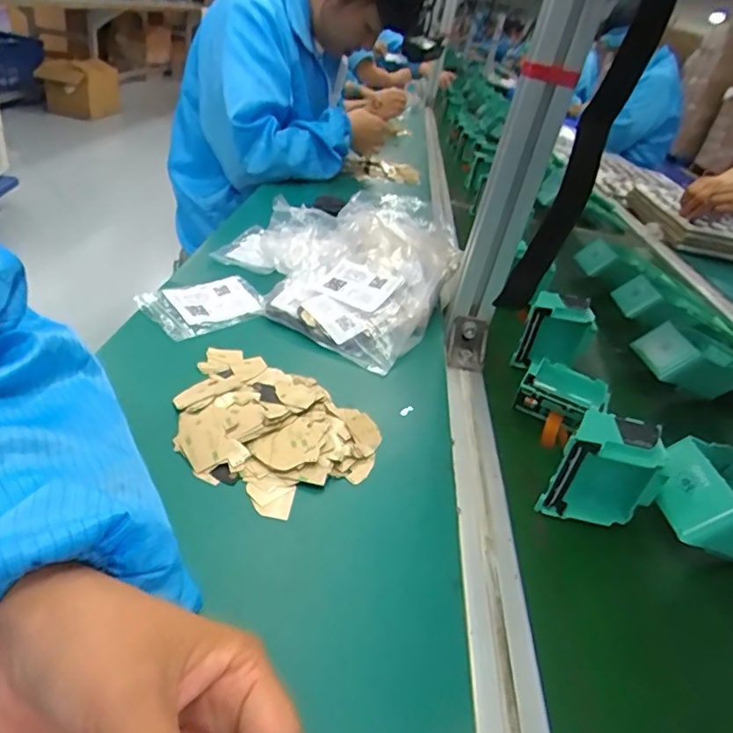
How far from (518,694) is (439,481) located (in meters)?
0.15

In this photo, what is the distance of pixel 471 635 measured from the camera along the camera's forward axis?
302 mm

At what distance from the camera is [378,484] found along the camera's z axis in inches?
15.39

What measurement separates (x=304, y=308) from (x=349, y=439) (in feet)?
0.61

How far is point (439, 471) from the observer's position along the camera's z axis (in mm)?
408

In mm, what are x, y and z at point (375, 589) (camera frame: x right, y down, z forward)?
(5, 133, 326)

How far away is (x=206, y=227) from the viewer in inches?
41.82

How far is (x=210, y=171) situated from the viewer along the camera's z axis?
100.5 cm

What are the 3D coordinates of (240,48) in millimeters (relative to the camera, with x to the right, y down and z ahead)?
(-205, -516, 890)

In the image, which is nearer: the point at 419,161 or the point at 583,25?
the point at 583,25

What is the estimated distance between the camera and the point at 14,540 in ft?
0.64

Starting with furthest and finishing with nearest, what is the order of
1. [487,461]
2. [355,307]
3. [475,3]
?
[475,3] > [355,307] > [487,461]

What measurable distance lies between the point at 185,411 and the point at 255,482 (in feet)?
0.27

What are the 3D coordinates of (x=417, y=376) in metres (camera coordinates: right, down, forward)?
(0.048, 0.009, 0.507)

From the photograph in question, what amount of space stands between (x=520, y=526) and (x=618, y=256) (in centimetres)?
51.6

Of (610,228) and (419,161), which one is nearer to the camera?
(610,228)

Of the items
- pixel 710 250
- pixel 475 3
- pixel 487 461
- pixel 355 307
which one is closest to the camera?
pixel 487 461

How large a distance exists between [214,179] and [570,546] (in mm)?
884

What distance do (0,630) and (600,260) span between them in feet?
2.58

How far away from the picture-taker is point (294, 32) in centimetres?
95.1

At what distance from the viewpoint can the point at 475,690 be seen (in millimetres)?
280

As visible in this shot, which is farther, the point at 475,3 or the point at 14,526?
the point at 475,3

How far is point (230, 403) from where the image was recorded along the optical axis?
40.9cm
